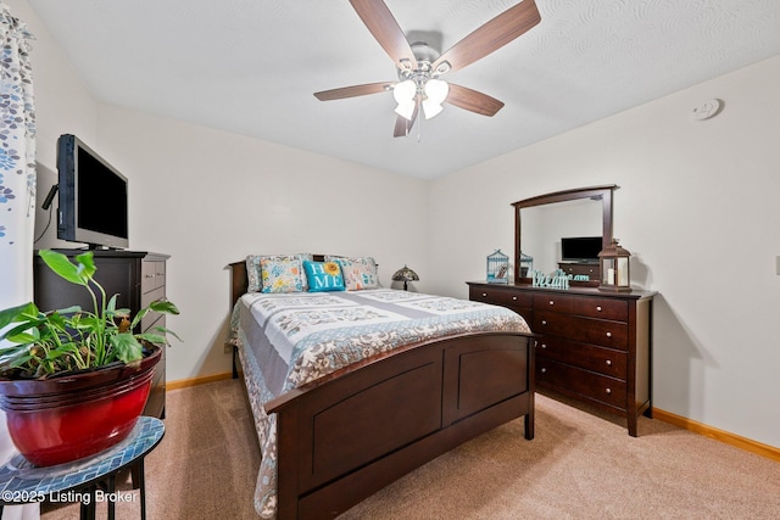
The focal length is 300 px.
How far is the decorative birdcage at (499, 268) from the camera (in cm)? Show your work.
Edges: (497, 249), (497, 283)
True size ≈ 38.1 cm
Size in the image = 283 - 249 = 34 px
Depth = focal length · true size / size in the image = 300 · 38.1 / 34 = 336.2 cm
